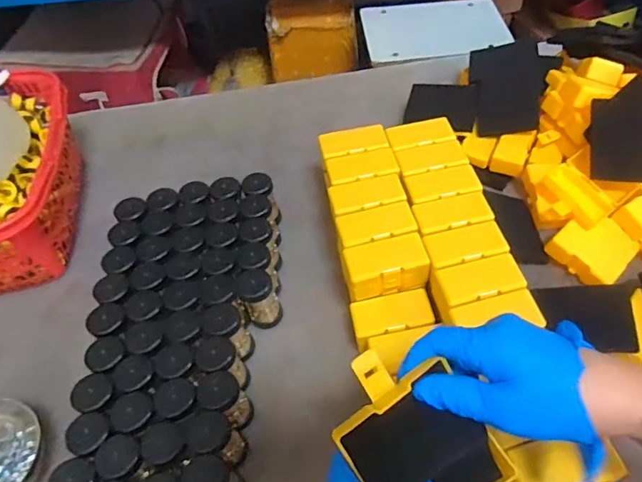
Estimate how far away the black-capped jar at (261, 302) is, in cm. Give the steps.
Edges: (248, 270), (271, 327)
Actual size ≈ 6.4 cm
Size in the image = √((271 - 248)² + (327 - 270)²) = 61 px
Focal length ≈ 480 px
Depth = focal length × actual size / size in the image = 480 × 6.4 / 61 = 50.4 cm
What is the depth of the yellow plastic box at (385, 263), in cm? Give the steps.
Edges: (344, 276), (429, 257)
Actual size ≈ 9.0 cm
Size in the image = √((429 - 344)² + (276 - 257)²) = 87 px
Depth = focal length × actual size / size in the image = 480 × 9.0 / 87 = 49.7 cm
